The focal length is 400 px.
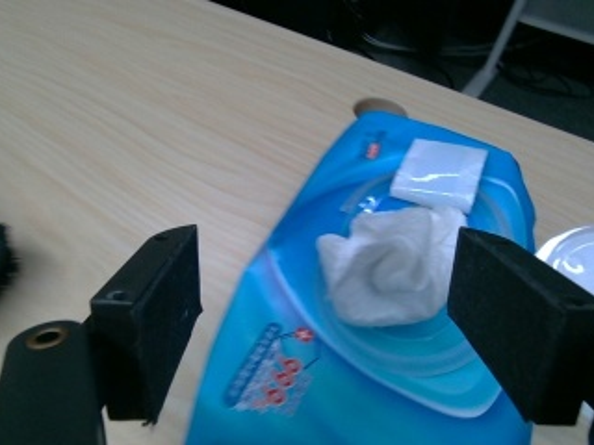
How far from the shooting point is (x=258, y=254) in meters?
0.19

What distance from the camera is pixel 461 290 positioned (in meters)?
0.10

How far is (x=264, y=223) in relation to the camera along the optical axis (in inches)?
10.63

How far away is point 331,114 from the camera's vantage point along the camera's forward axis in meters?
0.36

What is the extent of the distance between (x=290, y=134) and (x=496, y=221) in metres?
0.19

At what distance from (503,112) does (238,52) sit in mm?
267

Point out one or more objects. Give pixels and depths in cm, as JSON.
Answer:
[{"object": "white wipe", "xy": [390, 266], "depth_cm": 15.8}, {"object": "blue wipes pack", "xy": [357, 353], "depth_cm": 15.8}]

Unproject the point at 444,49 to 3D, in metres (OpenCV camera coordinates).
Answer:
(0.605, -0.713, 1.668)

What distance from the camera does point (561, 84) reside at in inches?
63.97

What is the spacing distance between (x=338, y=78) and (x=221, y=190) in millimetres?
188

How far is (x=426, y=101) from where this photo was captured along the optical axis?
38.3cm

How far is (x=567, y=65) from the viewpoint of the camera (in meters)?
1.72

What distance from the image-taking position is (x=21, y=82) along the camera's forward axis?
356 mm

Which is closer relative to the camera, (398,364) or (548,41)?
(398,364)

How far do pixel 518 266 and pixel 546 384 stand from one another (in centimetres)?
2.1

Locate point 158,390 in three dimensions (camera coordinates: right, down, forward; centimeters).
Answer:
(-2.6, 3.1, 7.4)

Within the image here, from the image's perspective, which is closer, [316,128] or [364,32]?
[316,128]

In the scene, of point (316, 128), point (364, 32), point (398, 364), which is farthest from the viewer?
point (364, 32)
